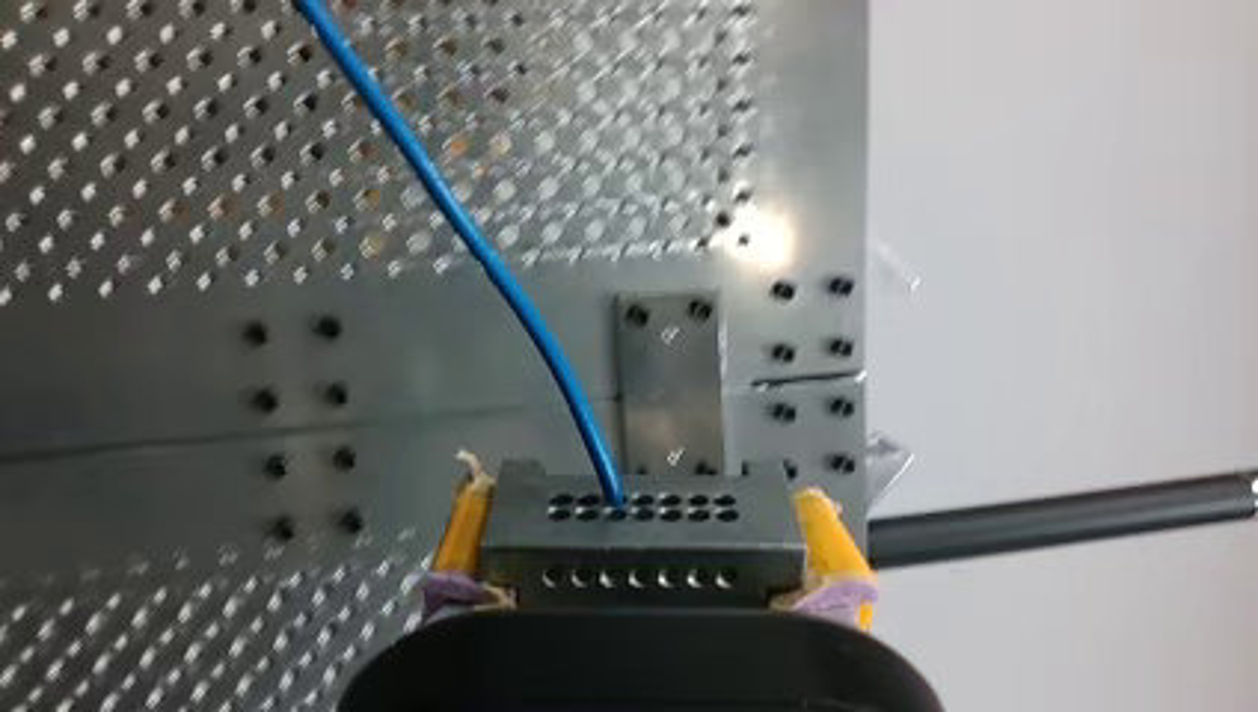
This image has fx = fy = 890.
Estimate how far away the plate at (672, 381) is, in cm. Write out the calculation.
Real size ≈ 5.0 cm
Edge pixels: (618, 394), (719, 390)
Size in pixels = √((719 − 618)² + (394 − 390)²) = 101 px
Depth = focal length × real size / size in pixels = 890 × 5.0 / 101 = 44.1 cm
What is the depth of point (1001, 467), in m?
0.483
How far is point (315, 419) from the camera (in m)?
0.411
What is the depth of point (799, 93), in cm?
41.8
